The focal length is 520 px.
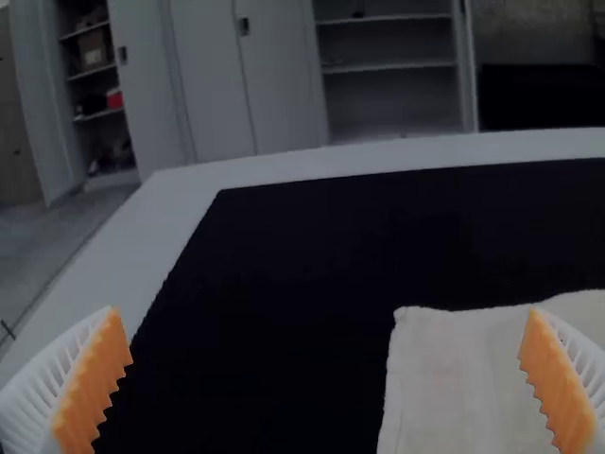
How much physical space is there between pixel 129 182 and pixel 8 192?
1.246 m

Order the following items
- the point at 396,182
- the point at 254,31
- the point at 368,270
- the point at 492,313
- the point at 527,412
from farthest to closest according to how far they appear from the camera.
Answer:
the point at 254,31 > the point at 396,182 > the point at 368,270 > the point at 492,313 > the point at 527,412

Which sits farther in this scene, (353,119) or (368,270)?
(353,119)

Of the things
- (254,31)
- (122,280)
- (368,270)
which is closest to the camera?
(368,270)

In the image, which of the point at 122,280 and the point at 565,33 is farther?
the point at 565,33

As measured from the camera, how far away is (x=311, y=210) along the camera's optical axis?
756 millimetres

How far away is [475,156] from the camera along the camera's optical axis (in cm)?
92.9

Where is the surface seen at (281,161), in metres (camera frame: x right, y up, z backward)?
(-0.099, 0.152, -1.048)

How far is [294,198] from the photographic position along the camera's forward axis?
0.813m

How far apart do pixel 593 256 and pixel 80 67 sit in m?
4.039

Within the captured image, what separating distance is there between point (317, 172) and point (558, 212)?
45.6 cm

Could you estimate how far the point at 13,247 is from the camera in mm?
2975

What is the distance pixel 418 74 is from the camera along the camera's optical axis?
3.665 m

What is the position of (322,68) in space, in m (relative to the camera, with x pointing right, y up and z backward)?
(-0.048, 1.153, -3.431)

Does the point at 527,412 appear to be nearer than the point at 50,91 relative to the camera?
Yes

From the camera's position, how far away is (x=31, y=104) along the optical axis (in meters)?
3.080

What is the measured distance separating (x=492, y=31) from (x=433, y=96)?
0.738m

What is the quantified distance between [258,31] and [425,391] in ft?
10.600

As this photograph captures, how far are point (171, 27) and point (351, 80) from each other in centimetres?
138.9

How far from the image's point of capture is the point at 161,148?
132.81 inches

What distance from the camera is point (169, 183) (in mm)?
1031

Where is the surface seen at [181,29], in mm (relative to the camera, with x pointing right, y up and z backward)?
(-1021, 1424, -3207)

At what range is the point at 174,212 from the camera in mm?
866
